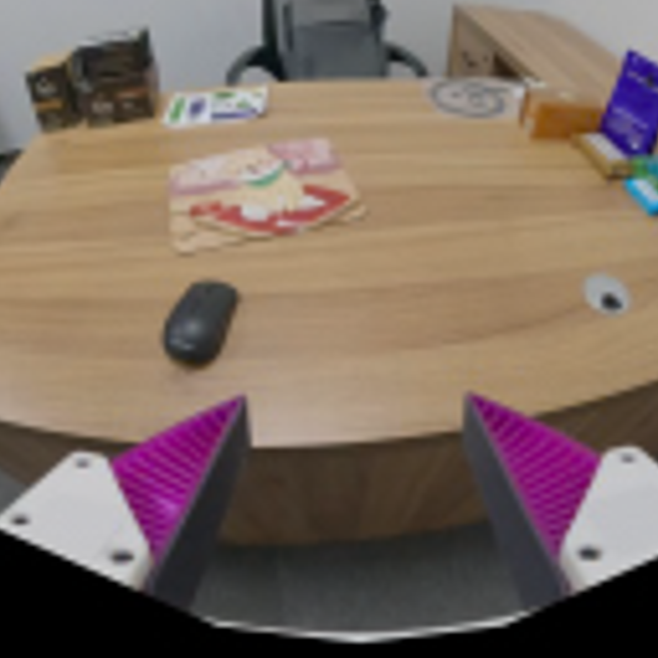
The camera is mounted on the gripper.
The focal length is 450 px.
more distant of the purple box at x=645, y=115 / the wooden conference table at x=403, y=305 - the purple box
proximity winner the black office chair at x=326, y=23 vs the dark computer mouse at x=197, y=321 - the dark computer mouse
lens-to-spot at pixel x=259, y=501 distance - 0.59 m
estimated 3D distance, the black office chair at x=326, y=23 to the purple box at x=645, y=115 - 1.05 m
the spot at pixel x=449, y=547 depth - 1.01 m
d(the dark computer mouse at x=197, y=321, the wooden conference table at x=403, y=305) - 0.22 m
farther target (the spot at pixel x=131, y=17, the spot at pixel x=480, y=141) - the spot at pixel x=131, y=17
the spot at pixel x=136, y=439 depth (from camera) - 0.39 m
